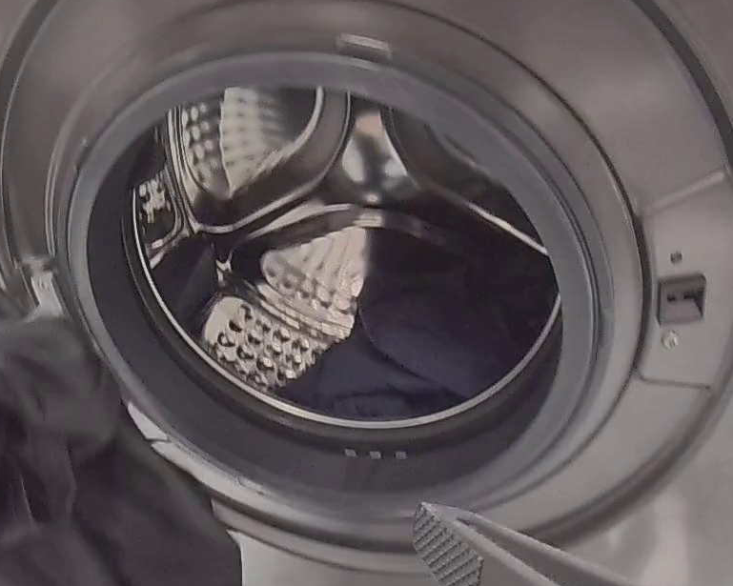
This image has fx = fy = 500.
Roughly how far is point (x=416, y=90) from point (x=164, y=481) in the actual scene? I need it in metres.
about 0.174 metres
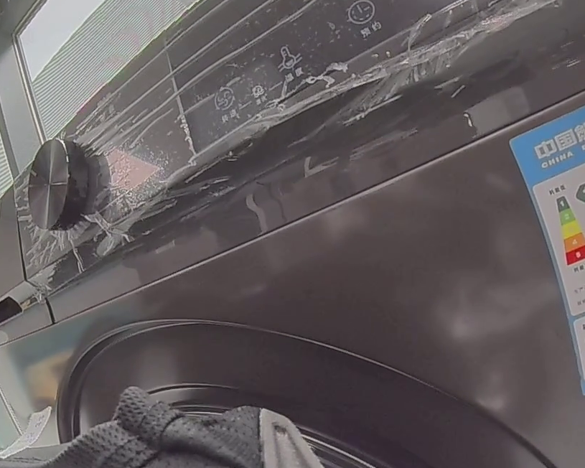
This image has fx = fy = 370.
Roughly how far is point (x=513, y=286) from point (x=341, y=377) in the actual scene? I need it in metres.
about 0.087 metres
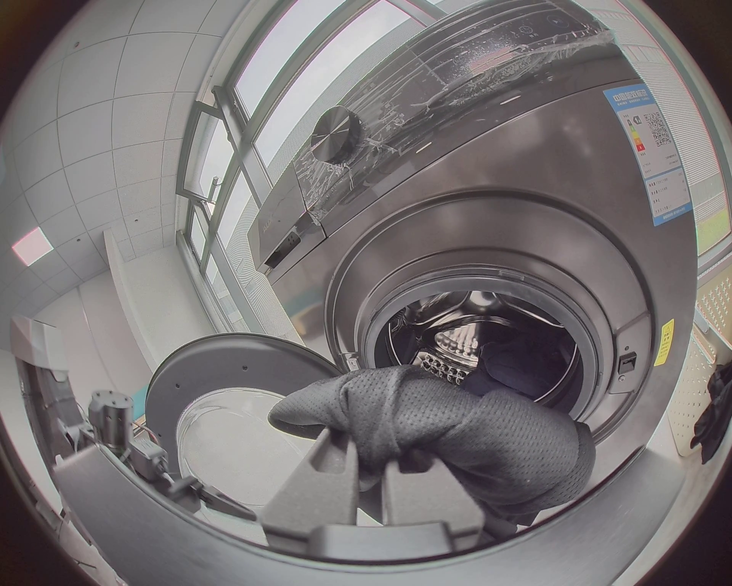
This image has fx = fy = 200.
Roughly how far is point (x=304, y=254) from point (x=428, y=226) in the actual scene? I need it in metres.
about 0.173 metres
